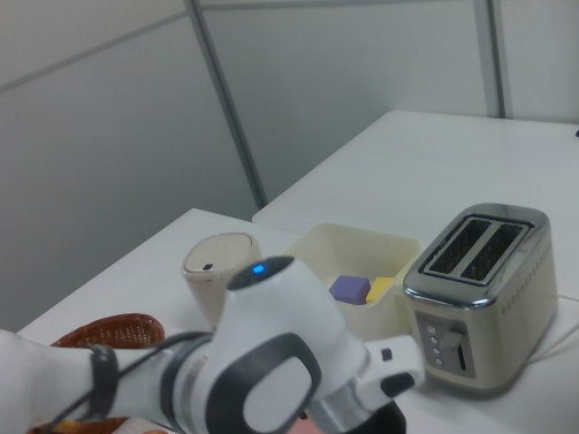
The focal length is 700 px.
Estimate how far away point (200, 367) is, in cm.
61.3
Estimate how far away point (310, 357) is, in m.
0.63
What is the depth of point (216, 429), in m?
0.58
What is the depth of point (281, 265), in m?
0.64
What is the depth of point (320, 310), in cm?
64.5
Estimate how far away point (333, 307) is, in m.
0.66
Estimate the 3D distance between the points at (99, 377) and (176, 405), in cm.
7.3
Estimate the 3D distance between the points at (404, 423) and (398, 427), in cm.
1.6
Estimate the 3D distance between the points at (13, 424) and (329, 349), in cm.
27.2
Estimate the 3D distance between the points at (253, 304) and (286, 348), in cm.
4.8
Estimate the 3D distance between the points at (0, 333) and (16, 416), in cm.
6.0
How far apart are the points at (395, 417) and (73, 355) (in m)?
0.31
